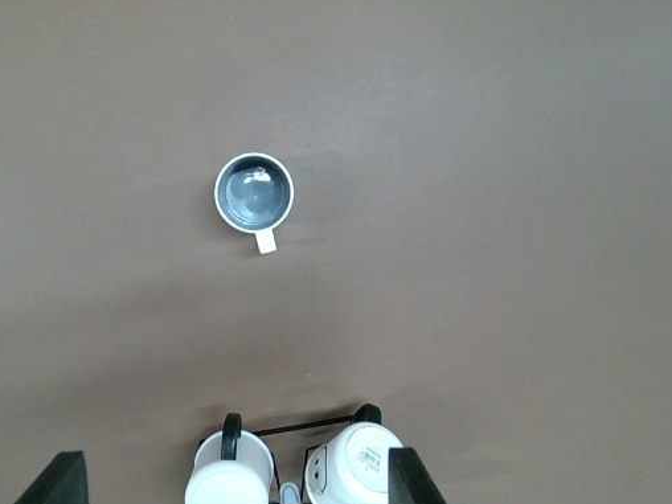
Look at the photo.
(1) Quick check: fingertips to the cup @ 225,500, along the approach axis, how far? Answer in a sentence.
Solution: The fingertips would come level with the cup @ 225,500 after a forward move of 33.5cm.
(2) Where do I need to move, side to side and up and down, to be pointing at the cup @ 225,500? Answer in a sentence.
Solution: Relative to where the gripper currently aims, the cup @ 225,500 lies 3.3cm to the left and 21.4cm down.
